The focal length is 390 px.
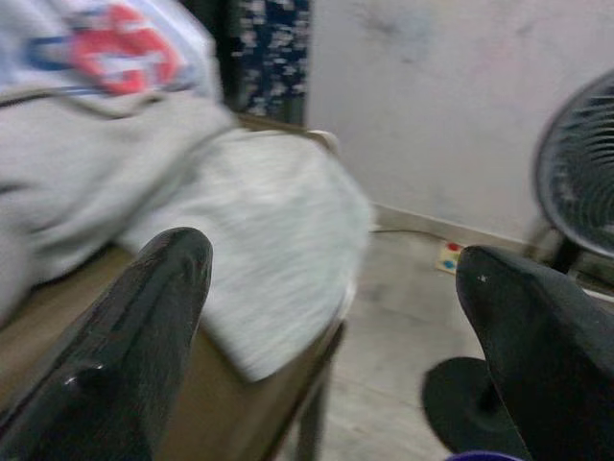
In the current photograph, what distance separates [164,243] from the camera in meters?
0.087

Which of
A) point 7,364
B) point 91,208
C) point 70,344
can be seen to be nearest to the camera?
point 70,344

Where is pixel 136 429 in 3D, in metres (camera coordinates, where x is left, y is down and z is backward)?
(0.028, 0.032, -0.063)

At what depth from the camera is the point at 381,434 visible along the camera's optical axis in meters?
0.846

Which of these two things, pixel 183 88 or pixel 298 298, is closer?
pixel 298 298

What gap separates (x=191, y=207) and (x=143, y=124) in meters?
0.065

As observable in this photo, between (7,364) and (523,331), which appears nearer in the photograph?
(523,331)

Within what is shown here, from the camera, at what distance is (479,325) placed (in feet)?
0.302

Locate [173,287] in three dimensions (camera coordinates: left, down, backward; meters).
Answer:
(0.026, 0.011, -0.075)

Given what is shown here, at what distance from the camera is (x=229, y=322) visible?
0.240 m

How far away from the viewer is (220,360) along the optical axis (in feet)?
0.827

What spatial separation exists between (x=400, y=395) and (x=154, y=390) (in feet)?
3.124

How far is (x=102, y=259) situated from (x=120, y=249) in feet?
0.037

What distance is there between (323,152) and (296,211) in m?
0.079

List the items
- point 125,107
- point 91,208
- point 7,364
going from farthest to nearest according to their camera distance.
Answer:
point 125,107 → point 91,208 → point 7,364

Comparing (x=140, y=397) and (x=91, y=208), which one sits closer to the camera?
(x=140, y=397)

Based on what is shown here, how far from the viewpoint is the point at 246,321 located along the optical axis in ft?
0.814

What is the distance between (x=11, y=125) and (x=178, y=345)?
158 millimetres

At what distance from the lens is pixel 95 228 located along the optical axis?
19.7cm

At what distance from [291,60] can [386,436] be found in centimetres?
94.7

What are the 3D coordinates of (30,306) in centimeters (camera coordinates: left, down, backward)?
(13.0, 3.5, -18.0)

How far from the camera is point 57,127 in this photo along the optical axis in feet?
0.629

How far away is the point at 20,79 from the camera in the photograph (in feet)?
0.806
